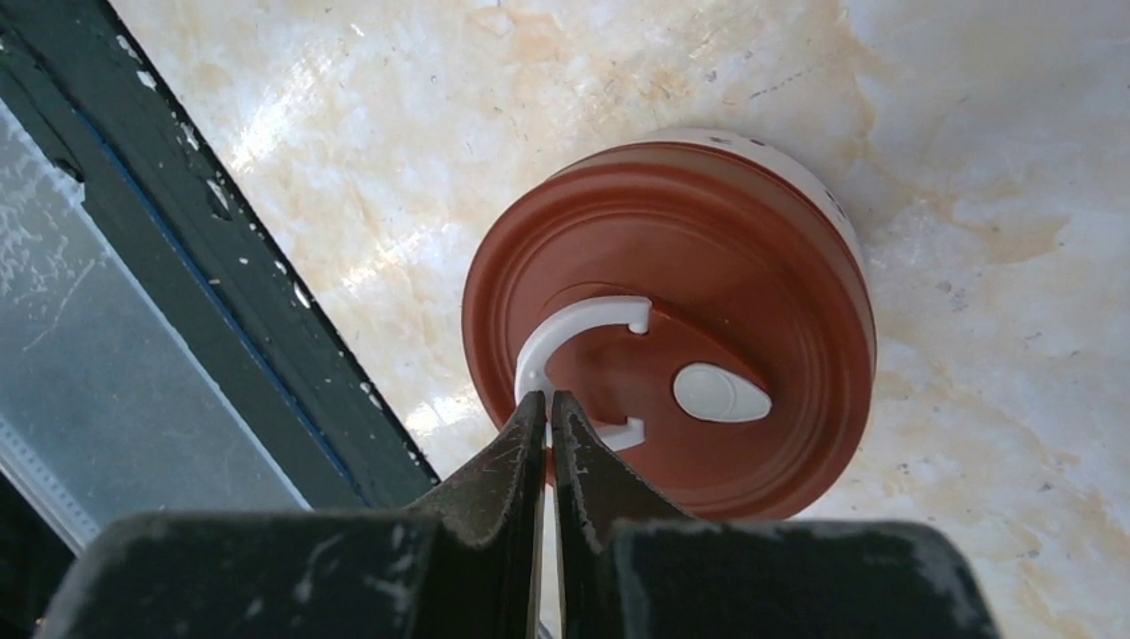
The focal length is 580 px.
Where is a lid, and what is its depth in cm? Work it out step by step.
Position in the image: (665, 222)
Opposite edges: (491, 230), (867, 401)
Apparent size = sqrt((867 - 491)^2 + (401 - 230)^2) = 413 px
True size: about 10.4 cm
Distance from the camera = focal length * true size / apparent size = 580 * 10.4 / 413 = 14.6 cm
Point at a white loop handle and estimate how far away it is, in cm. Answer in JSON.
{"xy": [621, 309], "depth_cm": 14.7}
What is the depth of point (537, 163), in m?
0.214
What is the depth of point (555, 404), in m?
0.134
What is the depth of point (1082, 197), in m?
0.154
